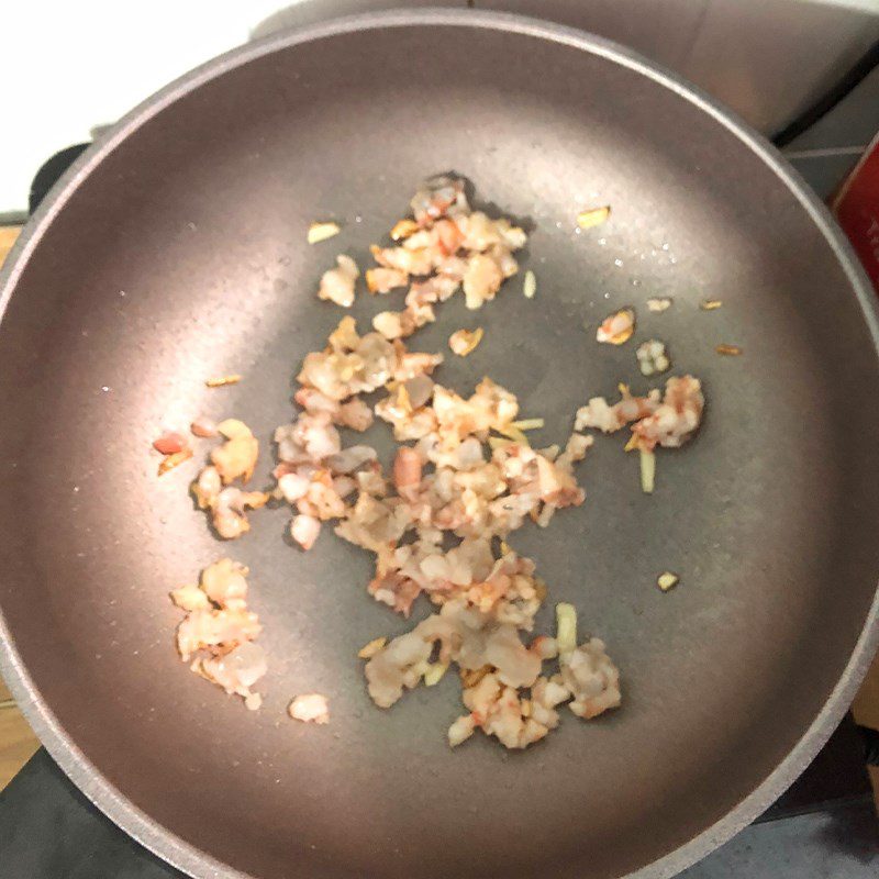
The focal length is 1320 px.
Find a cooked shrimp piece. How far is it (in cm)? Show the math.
Pixel: (340, 282)
Edge pixels: (333, 301), (348, 256)
Apparent size = sqrt((348 - 333)^2 + (301 - 256)^2) = 47 px
Physical size: about 1.5 cm
Depth = focal length * physical size / apparent size = 1320 * 1.5 / 47 = 42.1 cm
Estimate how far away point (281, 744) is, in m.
0.389
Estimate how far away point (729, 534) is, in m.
0.399
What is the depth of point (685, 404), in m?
0.403
